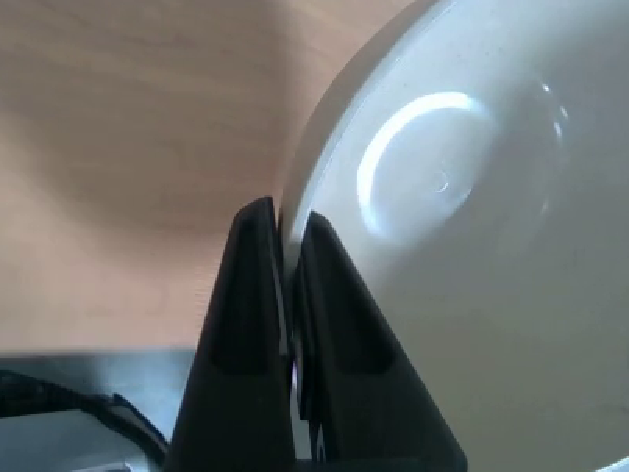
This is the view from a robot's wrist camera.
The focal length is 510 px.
(1) Estimate depth: the spot at column 372, row 14. I need it in centimetres. Leave out the unit.
Solution: 24.1
(2) How far away from the viewer does the spot at column 409, row 300 sit, in centimetres? Leave out the unit.
Solution: 18.2
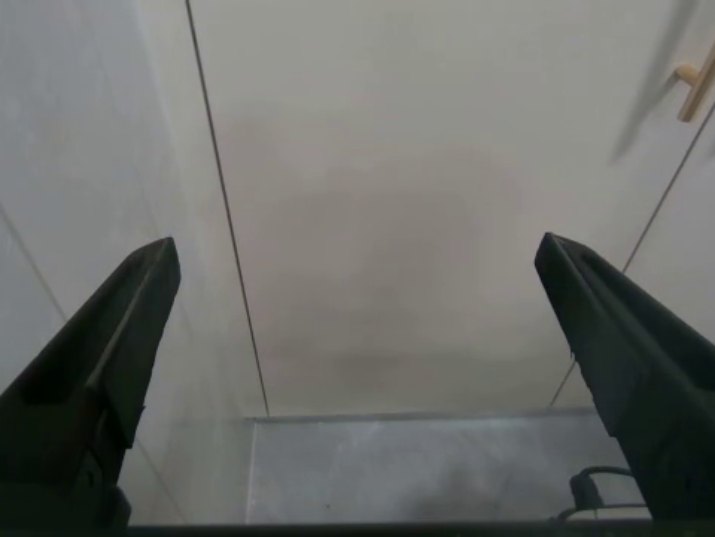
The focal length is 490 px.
(3) Estimate depth: the spot at column 36, row 410. I need it in centimetres. Leave out the unit.
Solution: 7.3
(4) How far away from the viewer does the spot at column 648, row 26 sit, in centimetres? Leave out the unit.
Solution: 37.6
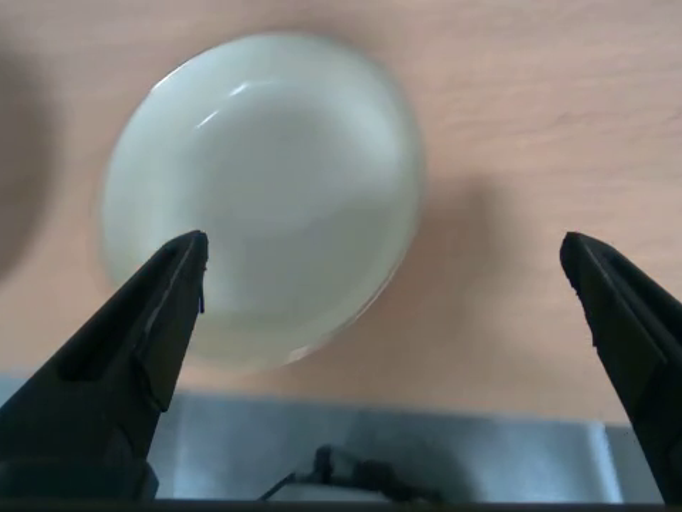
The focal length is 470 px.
(5) Estimate depth: the shallow bowl seen at column 262, row 185. I need it in centimetres. Leave out the unit.
Solution: 22.7
(6) How far away from the viewer does the spot at column 614, row 177 sit, in centimetres? Leave out the unit.
Solution: 18.9
